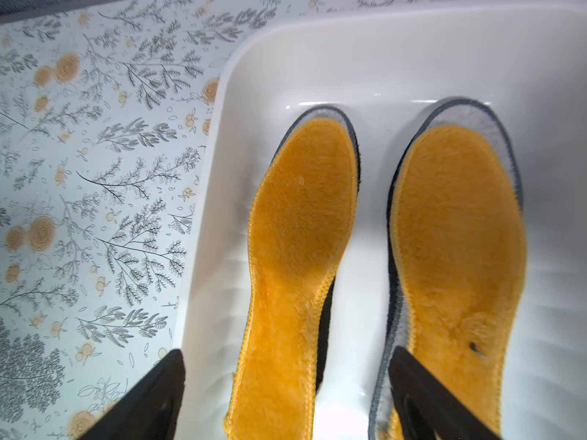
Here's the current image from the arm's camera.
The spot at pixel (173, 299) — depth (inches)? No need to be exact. 9 inches
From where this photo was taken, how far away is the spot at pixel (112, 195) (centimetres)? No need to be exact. 27 centimetres
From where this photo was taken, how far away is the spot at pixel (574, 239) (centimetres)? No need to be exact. 15 centimetres
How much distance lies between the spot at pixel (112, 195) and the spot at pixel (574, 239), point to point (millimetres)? 389 millimetres
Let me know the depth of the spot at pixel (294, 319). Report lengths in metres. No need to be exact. 0.17 metres
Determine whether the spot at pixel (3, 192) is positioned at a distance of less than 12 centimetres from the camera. no
